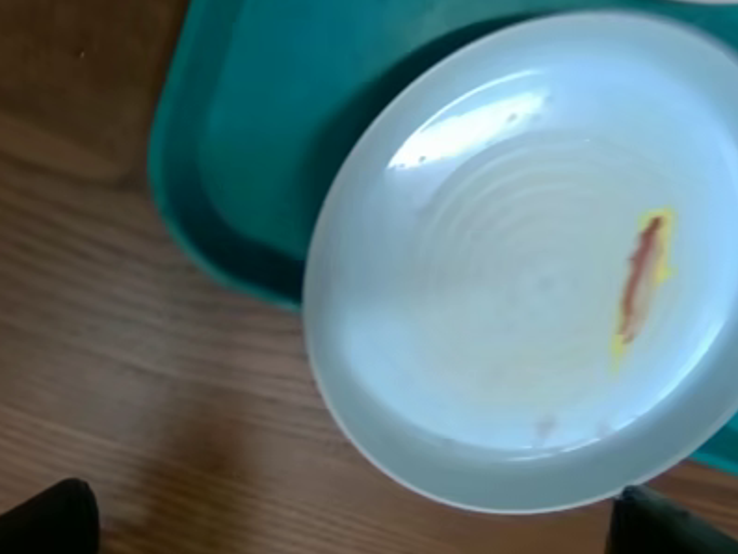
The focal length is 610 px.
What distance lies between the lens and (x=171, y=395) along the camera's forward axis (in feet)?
0.82

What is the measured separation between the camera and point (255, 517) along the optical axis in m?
0.28

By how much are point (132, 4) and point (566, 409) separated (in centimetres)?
22.2

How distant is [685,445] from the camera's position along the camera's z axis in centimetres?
24.6

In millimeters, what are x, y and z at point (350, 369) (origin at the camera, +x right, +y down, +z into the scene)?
(-7, 35, 226)

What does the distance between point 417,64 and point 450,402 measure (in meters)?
0.13

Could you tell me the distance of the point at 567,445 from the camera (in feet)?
0.85

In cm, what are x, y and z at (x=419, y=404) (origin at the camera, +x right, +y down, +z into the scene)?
(2.0, 5.2, 24.4)

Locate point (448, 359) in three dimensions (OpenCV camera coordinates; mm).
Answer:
(32, 33, 240)

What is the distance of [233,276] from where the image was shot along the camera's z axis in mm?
215

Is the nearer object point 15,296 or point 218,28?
point 218,28

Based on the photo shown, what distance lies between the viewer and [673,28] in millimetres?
191

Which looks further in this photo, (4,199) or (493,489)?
(493,489)

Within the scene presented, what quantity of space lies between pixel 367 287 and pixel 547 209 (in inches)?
2.85

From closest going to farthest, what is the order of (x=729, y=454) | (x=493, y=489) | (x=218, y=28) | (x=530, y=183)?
(x=218, y=28) → (x=530, y=183) → (x=493, y=489) → (x=729, y=454)

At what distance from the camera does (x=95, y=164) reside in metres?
0.21

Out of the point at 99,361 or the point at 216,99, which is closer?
the point at 216,99

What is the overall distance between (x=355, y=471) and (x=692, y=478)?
0.17 m

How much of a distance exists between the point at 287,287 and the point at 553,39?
122 millimetres

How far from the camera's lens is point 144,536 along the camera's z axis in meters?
0.28

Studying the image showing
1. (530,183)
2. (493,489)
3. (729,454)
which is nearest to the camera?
(530,183)

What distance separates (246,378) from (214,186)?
0.08 meters

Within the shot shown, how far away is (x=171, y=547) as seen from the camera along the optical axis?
28.3 cm
